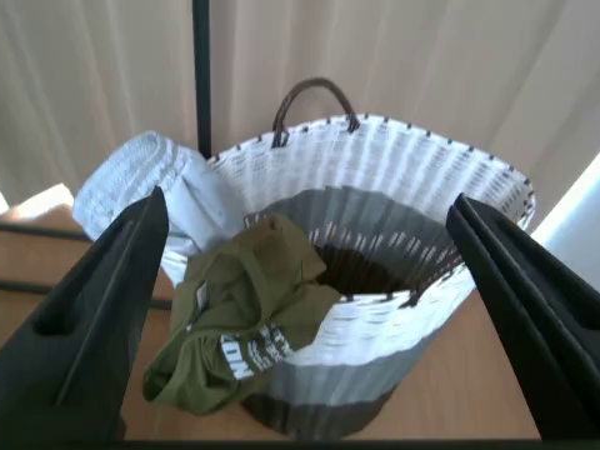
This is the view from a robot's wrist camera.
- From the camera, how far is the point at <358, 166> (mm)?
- 726 mm, roughly.
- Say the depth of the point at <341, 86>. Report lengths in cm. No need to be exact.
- Estimated at 78 cm.
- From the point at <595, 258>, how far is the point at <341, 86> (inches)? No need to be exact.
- roughly 25 in
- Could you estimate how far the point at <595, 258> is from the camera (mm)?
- It's 868 mm away.
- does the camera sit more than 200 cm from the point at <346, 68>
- No
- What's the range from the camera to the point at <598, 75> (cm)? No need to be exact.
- The point at <598, 75> sits about 77 cm away.
